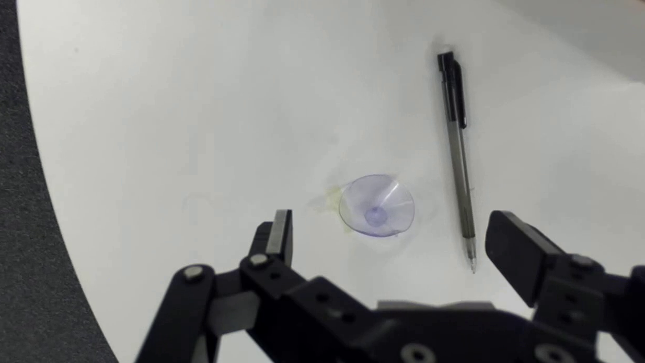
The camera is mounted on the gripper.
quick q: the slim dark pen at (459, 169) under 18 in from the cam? yes
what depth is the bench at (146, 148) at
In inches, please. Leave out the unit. 9.3
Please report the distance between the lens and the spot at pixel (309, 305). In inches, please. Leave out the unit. 3.4
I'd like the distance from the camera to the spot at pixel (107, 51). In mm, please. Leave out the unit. 216
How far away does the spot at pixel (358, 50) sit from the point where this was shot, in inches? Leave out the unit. 8.2
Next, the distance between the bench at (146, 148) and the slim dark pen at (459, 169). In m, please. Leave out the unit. 0.205
